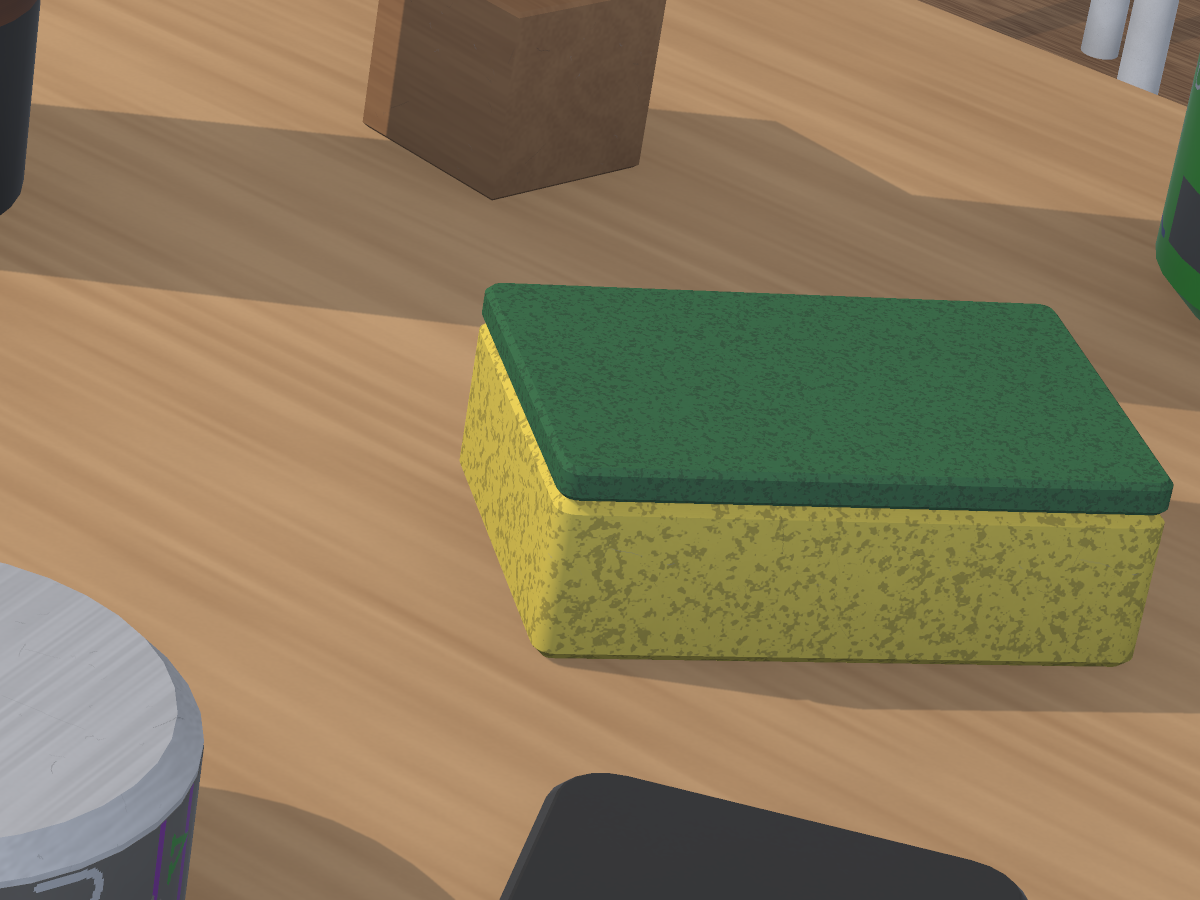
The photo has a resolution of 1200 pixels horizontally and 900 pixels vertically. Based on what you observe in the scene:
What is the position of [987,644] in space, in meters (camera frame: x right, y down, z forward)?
(0.063, 0.032, 0.683)

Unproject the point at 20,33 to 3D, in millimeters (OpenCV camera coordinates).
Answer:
(-106, -76, 769)

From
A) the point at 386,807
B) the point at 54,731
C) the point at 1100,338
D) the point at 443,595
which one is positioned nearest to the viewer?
the point at 54,731

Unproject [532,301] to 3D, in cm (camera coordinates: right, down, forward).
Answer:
(-1.1, -2.5, 70.2)

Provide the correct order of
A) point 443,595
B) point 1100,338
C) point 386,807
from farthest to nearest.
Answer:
point 1100,338 > point 443,595 > point 386,807

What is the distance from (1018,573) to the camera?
2.224 feet

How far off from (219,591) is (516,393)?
58mm

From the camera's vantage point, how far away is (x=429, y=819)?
0.621 metres

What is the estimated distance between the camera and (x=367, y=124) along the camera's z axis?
2.772ft

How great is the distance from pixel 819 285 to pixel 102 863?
0.299 metres

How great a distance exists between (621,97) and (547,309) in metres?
0.143

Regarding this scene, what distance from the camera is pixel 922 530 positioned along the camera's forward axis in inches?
26.38

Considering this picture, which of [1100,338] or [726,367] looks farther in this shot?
[1100,338]

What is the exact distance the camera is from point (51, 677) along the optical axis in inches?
22.58

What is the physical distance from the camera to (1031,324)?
724mm

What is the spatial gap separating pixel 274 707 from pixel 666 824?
0.222 feet

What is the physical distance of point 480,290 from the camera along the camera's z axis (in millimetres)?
786

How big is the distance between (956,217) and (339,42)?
0.137m

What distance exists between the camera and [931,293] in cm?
81.5

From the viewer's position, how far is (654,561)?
662 millimetres

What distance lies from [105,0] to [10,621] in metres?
0.323
